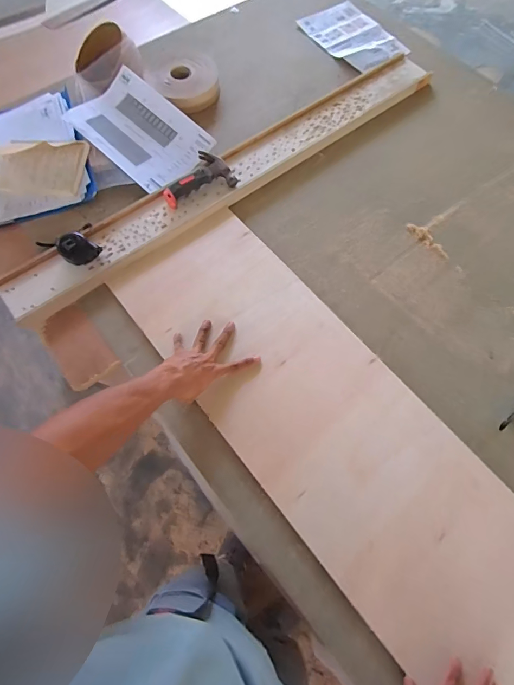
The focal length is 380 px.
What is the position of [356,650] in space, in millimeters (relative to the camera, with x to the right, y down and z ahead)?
(141, 430, 545)

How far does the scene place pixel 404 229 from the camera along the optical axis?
0.808 m

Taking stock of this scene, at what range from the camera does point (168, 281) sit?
2.548 ft

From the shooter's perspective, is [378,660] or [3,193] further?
[3,193]

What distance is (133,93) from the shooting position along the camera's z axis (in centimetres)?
89.9

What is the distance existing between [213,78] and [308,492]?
99.6 cm

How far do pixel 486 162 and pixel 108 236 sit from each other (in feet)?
2.854

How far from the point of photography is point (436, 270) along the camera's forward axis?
0.778 metres

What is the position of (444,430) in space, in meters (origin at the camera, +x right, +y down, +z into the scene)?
(0.321, 0.149, 0.638)

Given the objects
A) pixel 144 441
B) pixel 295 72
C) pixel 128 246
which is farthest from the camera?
pixel 144 441

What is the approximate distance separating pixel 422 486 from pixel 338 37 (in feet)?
3.894

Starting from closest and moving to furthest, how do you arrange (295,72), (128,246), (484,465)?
(484,465) < (128,246) < (295,72)

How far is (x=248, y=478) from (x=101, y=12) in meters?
2.691

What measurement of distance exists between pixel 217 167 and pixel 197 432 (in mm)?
568

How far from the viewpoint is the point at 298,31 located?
104.5 centimetres

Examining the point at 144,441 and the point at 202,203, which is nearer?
the point at 202,203

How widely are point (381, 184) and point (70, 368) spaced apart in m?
0.760

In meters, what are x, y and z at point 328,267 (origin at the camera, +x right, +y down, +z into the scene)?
(0.153, -0.159, 0.793)

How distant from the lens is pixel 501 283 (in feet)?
2.503

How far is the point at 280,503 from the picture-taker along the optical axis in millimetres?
608

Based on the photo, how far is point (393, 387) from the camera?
665mm

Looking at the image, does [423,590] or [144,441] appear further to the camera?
[144,441]

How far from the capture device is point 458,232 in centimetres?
80.1
